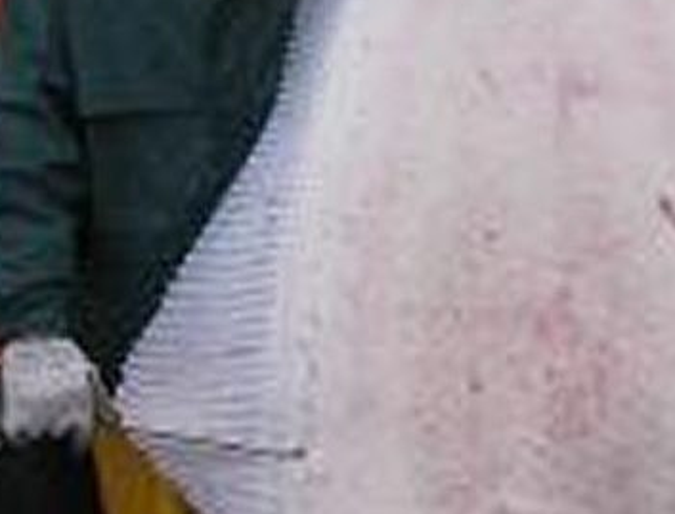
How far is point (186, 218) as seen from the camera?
13.4 ft

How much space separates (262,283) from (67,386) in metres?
0.44

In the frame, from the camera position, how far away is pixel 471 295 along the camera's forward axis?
3.47 m

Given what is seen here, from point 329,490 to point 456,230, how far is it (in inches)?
11.9

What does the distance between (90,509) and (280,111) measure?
1.02 m

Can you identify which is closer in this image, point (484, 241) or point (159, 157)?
point (484, 241)

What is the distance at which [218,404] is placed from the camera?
11.7 ft

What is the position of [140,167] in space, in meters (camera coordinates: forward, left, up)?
(4.07, 0.24, 0.11)

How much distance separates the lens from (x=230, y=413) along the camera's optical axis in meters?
3.56

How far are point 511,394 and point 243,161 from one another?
2.15 feet

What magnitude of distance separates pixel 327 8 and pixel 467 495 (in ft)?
1.71

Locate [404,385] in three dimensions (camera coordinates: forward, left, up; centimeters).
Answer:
(348, -7, -13)

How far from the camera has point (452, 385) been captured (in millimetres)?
3469

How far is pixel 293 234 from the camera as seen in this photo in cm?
350

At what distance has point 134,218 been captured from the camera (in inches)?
161

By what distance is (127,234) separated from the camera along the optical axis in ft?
13.5

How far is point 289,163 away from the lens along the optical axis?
351cm

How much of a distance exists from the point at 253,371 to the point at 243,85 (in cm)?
59

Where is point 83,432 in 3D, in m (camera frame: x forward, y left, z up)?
(3.99, 0.30, -0.21)
